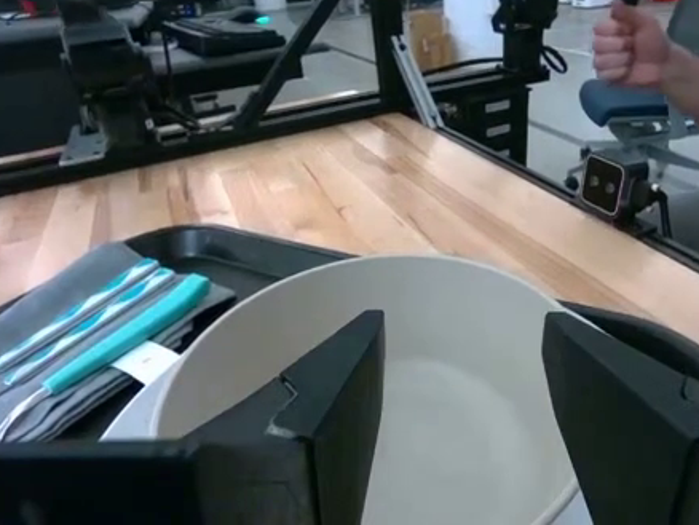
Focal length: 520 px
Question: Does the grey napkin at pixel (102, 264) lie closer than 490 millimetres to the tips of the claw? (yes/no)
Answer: yes

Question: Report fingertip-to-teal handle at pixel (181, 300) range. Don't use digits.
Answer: two hundred eighty-one millimetres

